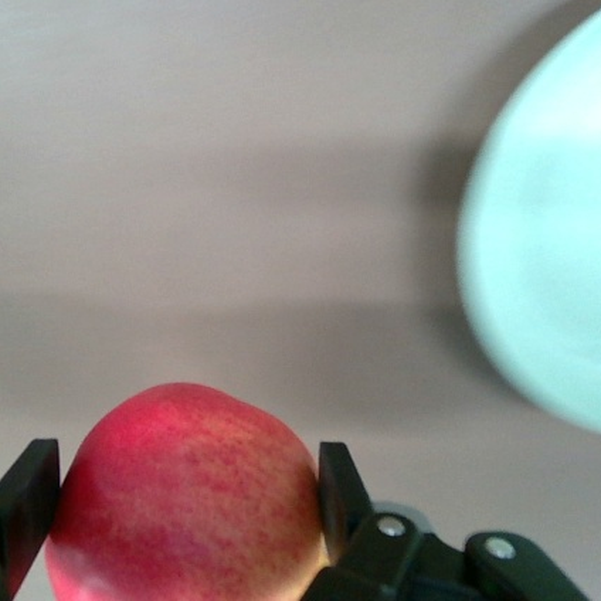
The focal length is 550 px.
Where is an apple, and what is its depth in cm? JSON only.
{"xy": [189, 501], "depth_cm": 12.7}
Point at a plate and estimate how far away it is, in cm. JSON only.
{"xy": [570, 218], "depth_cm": 26.7}
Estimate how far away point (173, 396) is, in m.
0.153
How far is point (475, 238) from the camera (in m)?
0.260
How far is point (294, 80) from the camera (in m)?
0.260
